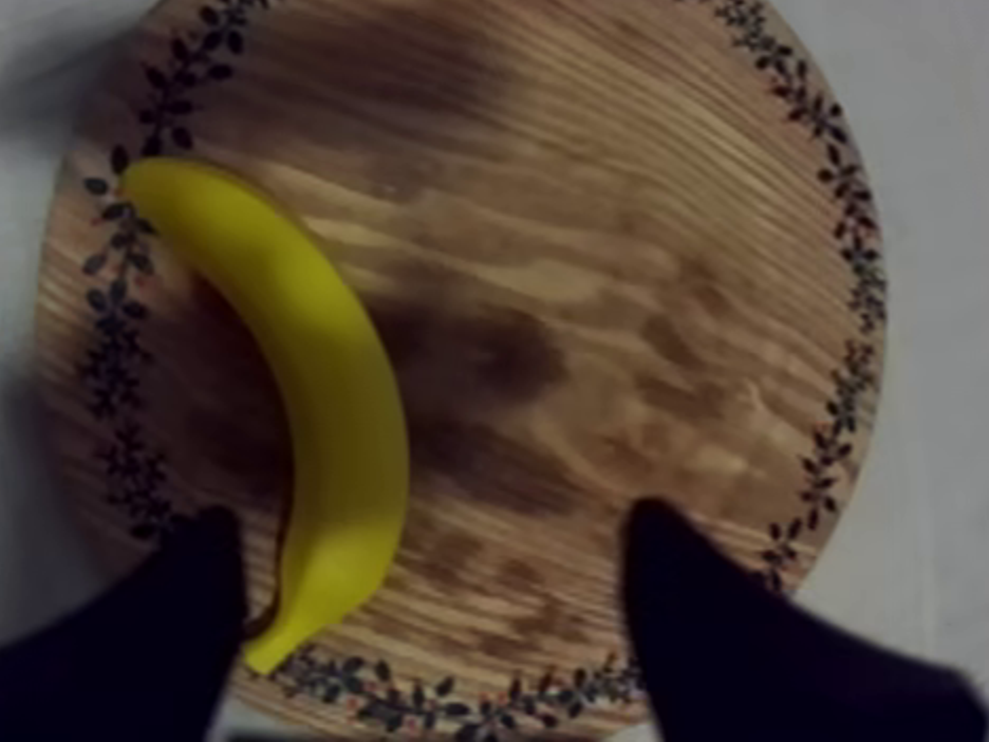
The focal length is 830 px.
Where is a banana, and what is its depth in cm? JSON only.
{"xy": [233, 237], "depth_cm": 20.4}
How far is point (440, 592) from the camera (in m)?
0.26
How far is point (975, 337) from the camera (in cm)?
33.6
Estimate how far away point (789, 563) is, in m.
0.29
